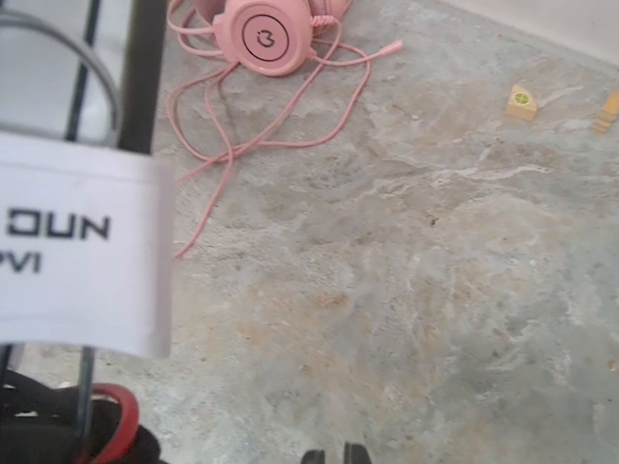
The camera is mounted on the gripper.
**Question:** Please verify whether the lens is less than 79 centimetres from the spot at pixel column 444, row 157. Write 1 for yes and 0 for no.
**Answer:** 1

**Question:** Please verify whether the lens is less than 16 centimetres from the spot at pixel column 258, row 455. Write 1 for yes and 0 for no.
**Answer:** 0

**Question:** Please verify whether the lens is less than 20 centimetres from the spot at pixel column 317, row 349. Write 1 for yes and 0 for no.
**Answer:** 0

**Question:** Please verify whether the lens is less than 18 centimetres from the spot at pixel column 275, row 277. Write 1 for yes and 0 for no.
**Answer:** 0

